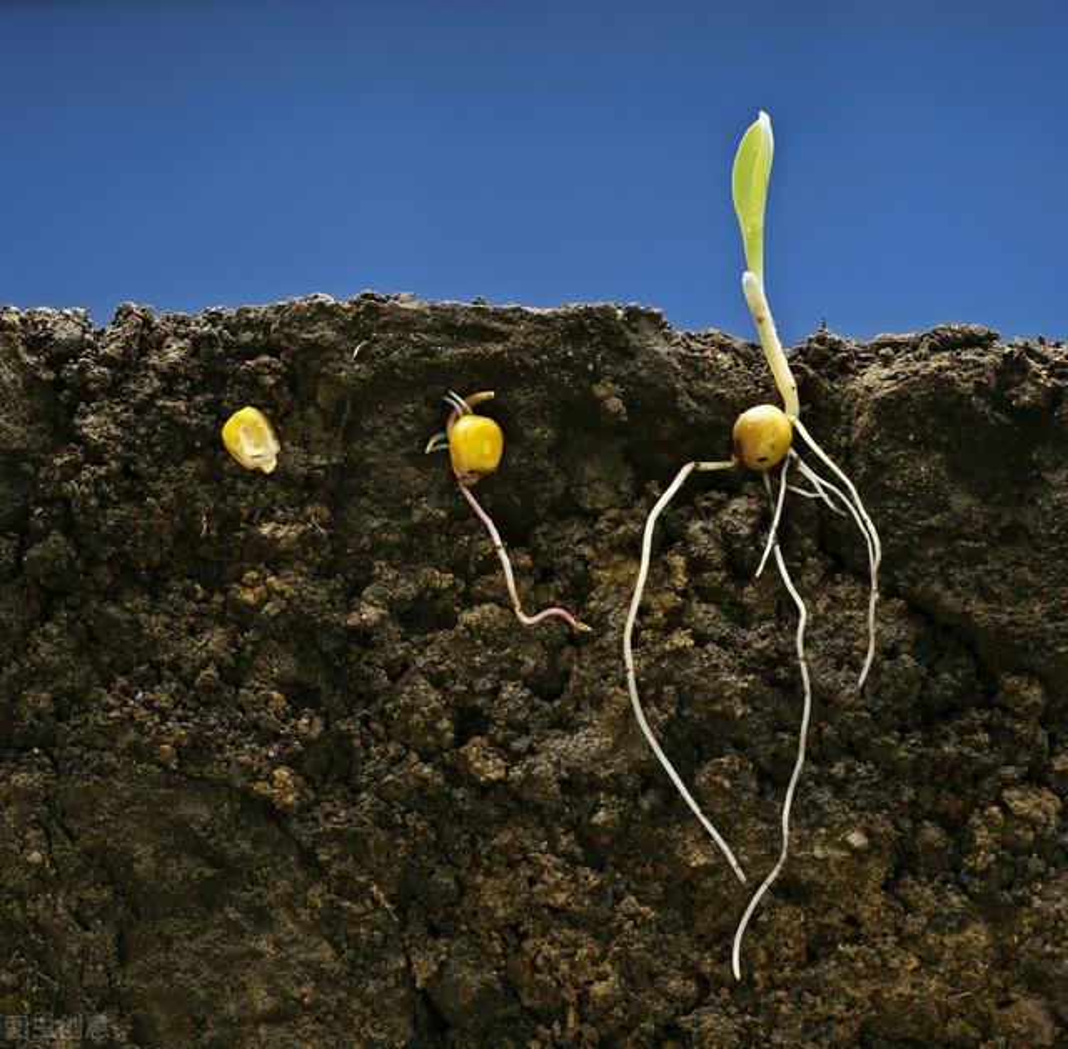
In reality, the yellow corn kernel seen at <474, 447> is 0.8 cm wide.
At its longest, the white root seen at <796, 764> measures roughly 7.7 cm.
Comparing the pale green sprout with the green shoot seen at <755, 247> by longest dimension, the larger is the pale green sprout.
